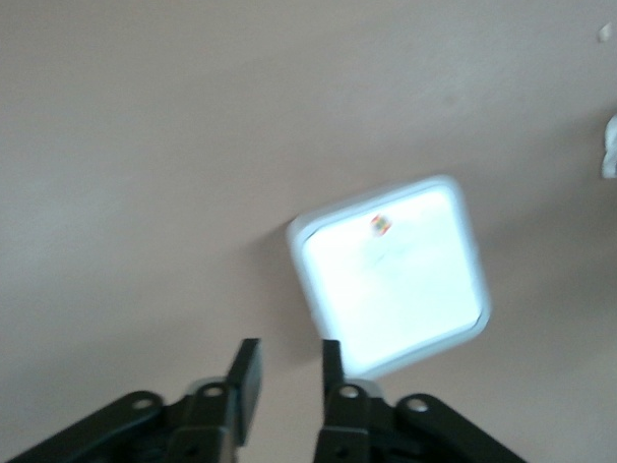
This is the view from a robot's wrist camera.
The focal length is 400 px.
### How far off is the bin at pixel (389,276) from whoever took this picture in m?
0.331

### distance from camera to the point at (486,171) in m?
0.456

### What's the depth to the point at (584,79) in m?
0.457

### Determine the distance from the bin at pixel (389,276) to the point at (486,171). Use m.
0.216

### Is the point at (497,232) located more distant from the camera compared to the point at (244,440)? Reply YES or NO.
YES

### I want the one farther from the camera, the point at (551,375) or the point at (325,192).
point at (551,375)

